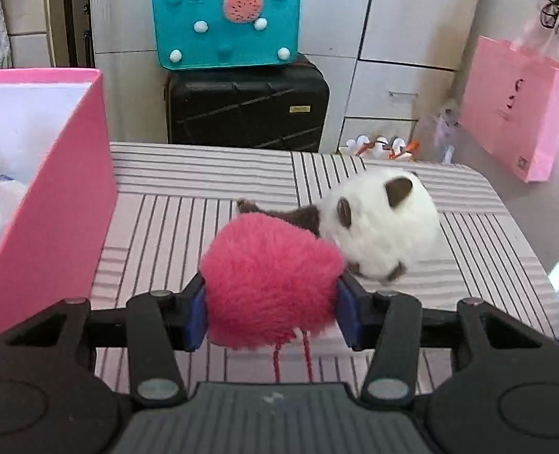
Operator: What's the camera-distance offset of the spot at pixel [53, 2] beyond the spot at pixel [130, 328] in centimetres?
Robot: 74.6 centimetres
Operator: Distance between the spot at pixel [130, 111] and the spot at pixel [94, 18] please
In centimetres, please.
Robot: 28.2 centimetres
Operator: For the spot at pixel [130, 111] and the black suitcase seen at [248, 107], which is farther from the camera?
Robot: The spot at pixel [130, 111]
Operator: Tell me if the spot at pixel [463, 283] is farther away than the teal tote bag seen at [227, 19]. True or false?
Robot: False
Operator: What depth does the camera see the spot at pixel [555, 180] at in centimetres?
Robot: 70.9 centimetres
Operator: Compute the depth of the spot at pixel [94, 18] in camera coordinates. In centimetres, please.
Robot: 77.7 centimetres
Operator: Please tell me the depth of the spot at pixel [483, 48] as seen from the camera. In centimetres, please.
Robot: 80.5 centimetres
